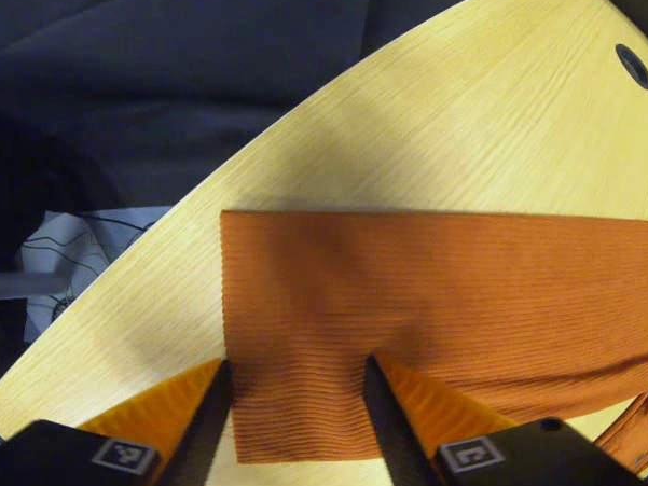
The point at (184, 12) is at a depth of 13 inches.
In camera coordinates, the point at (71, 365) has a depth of 5 inches.
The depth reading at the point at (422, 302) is 6 inches.
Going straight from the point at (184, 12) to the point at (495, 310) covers 20 inches.
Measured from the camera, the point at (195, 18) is 14 inches away.
